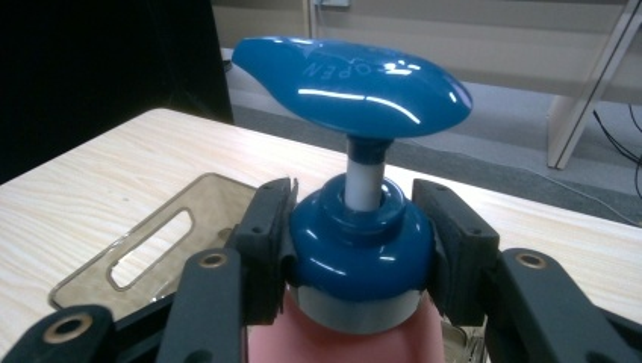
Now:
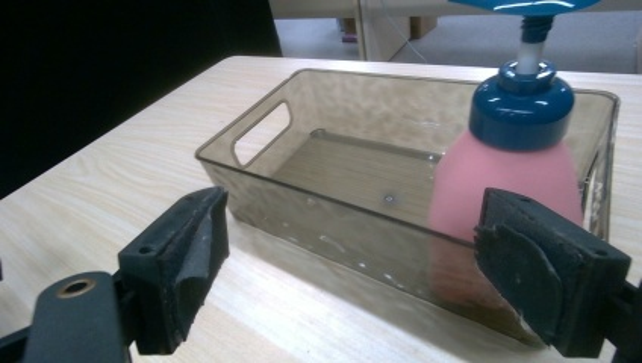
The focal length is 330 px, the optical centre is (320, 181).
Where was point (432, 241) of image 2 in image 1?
out of view
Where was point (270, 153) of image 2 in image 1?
[162, 265]
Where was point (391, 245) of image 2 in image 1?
out of view
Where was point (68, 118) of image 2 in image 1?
out of view
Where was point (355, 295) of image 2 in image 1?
out of view
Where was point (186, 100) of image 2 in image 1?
[93, 161]
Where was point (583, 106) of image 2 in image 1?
hidden
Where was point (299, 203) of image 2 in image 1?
out of view
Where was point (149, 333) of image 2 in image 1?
on the gripper
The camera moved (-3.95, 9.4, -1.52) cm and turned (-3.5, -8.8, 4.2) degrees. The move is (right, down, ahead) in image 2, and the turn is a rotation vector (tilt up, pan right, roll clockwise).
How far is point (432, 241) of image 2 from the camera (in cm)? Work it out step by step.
Same point in image 1: out of view, so can't triangulate
Depth ≈ 16.2 cm
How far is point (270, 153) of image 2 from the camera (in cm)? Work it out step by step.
Same point in image 1: (162, 265)
Lens distortion: small
Without the rotation = (162, 265) rotated by (3.5, 8.8, -4.2) degrees = (227, 248)
Parallax in y = 248 − 153 = 95 px
Pixels from centre = 248 − 181 = 67 px
Depth = (focal length × move down − pixels from centre × move ahead) ÷ parallax = (330 × 9.4 − 67 × (-1.52)) ÷ 95 = (3102 − (-101.84)) ÷ 95 = 3203.84 ÷ 95 = 33.7 cm
